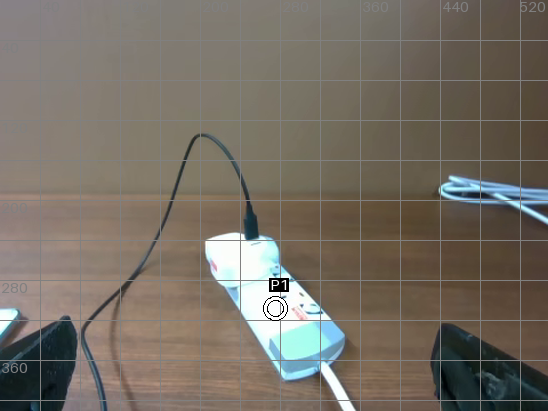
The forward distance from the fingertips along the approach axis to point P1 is 20 cm.
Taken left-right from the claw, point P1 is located 2 cm to the right.
